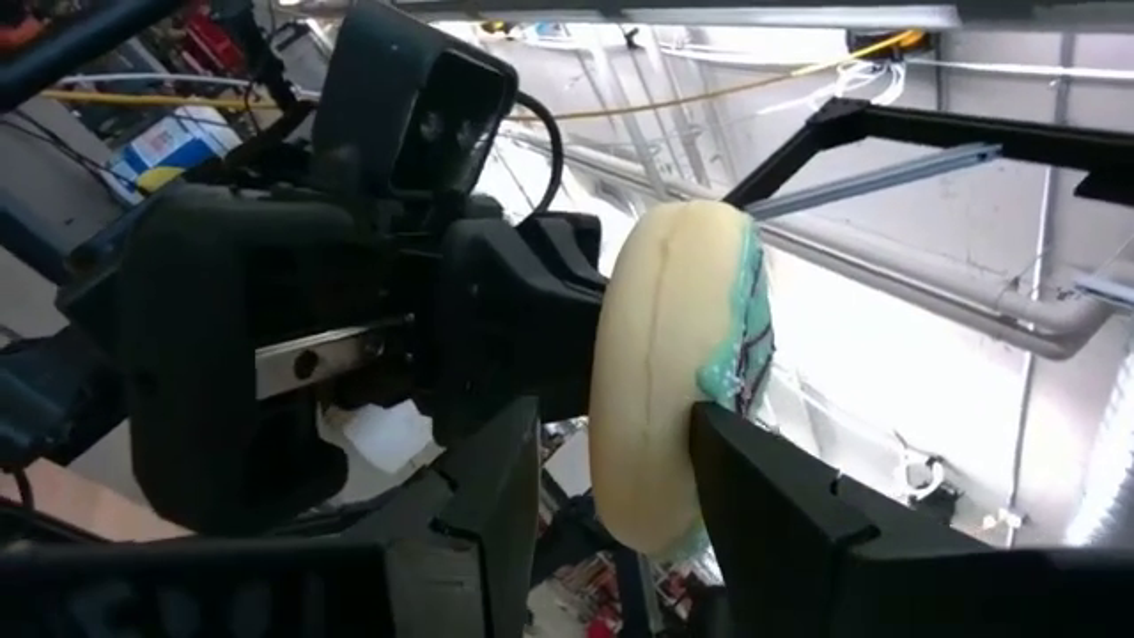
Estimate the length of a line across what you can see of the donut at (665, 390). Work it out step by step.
True size ≈ 7.4 cm
Opposite edges: (646, 555), (711, 201)
Size in pixels = √((711 - 646)² + (555 - 201)²) = 360 px
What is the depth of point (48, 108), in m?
0.94
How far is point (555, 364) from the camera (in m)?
0.15
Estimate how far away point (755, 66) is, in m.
2.59
